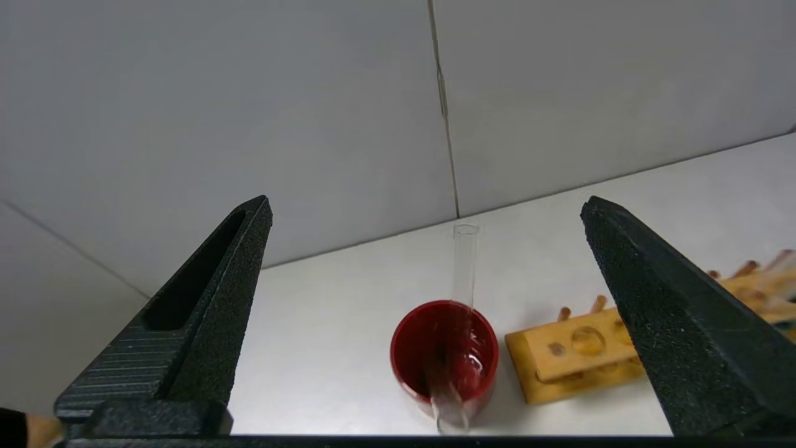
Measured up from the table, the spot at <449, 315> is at 74 mm.
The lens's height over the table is 393 mm.
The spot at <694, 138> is 32 mm above the table.
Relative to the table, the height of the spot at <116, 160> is 208 mm.
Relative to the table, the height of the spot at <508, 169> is 63 mm.
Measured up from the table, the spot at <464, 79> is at 191 mm.
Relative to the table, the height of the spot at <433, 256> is 0 mm.
